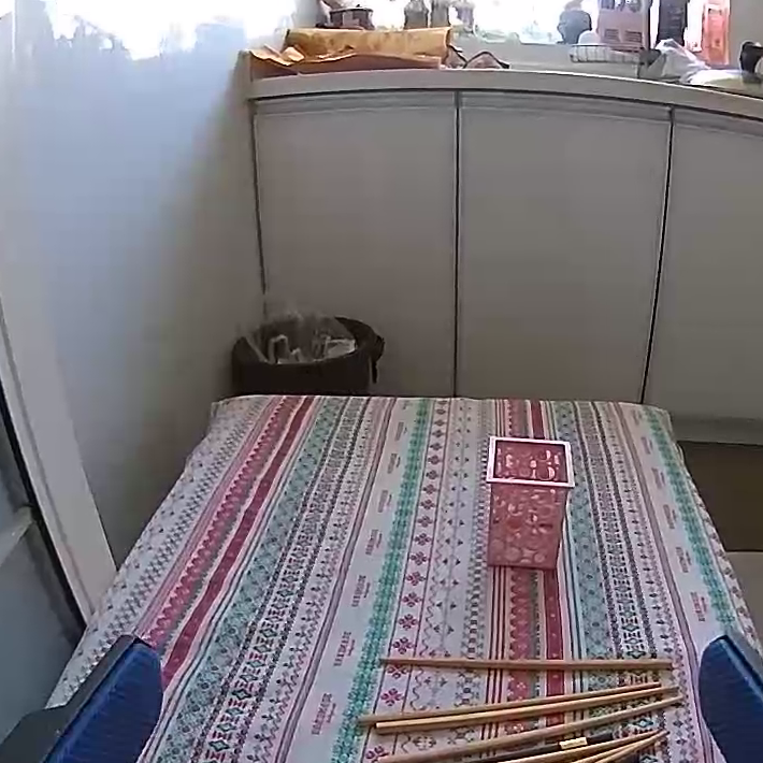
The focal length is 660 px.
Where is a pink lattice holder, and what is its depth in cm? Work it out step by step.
Location: (532, 520)
Edges: (523, 566), (534, 438)
Size in the image = sqrt((534 - 523)^2 + (566 - 438)^2) = 128 px
Physical size: about 12.1 cm
Distance = focal length * physical size / size in the image = 660 * 12.1 / 128 = 62.4 cm
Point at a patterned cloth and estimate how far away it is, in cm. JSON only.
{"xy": [312, 545], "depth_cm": 64.5}
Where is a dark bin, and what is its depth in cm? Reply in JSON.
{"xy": [347, 375], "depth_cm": 113.0}
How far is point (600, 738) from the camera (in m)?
0.45
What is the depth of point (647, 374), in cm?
133.7
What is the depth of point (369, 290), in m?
1.29
